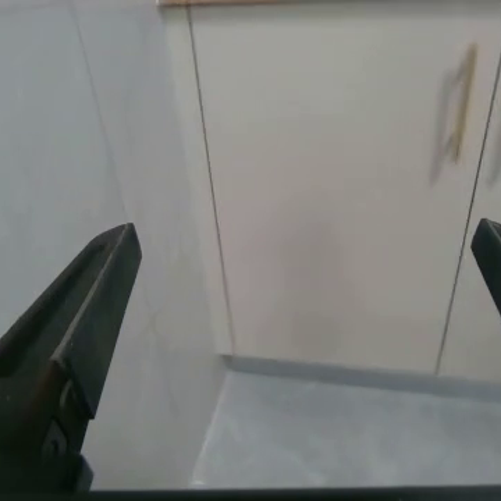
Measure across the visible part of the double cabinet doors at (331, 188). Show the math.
Actual size ≈ 39.4 cm
Edge pixels: (216, 191), (472, 186)
Apparent size = √((472 − 216)² + (191 − 186)²) = 256 px
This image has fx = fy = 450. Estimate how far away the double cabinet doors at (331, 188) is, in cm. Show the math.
Depth = focal length × actual size ÷ apparent size = 450 × 39.4 ÷ 256 = 69.3 cm
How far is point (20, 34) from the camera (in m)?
0.405
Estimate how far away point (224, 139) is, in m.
0.689
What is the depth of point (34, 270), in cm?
42.2
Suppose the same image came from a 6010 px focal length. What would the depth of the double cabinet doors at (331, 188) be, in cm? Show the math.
Depth = focal length × actual size ÷ apparent size = 6010 × 39.4 ÷ 256 = 925.0 cm
